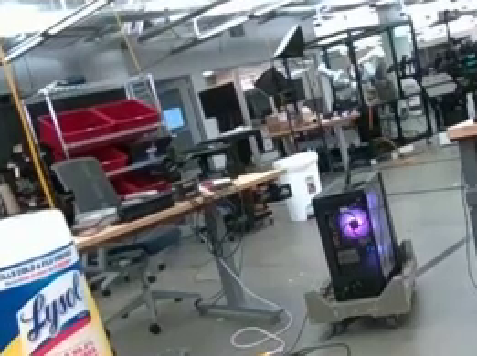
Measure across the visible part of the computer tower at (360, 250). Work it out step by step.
Actual size ≈ 49.3 cm
Opposite edges: (346, 186), (371, 297)
Size in pixels = √((371 - 346)² + (297 - 186)²) = 114 px
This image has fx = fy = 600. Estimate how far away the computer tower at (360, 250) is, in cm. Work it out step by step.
Distance = focal length · actual size / size in pixels = 600 · 49.3 / 114 = 259.5 cm
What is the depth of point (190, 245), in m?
4.459
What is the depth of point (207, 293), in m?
3.558
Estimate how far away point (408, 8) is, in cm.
484.2
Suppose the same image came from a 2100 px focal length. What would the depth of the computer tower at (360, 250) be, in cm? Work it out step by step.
Distance = focal length · actual size / size in pixels = 2100 · 49.3 / 114 = 908.2 cm
